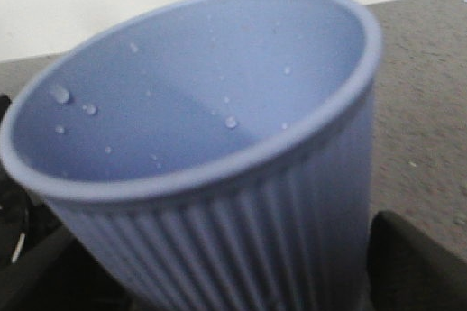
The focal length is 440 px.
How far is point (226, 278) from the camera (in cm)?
7.0
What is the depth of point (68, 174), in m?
0.093
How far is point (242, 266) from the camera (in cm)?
6.8
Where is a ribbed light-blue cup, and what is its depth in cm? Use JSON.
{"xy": [196, 141], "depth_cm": 12.2}
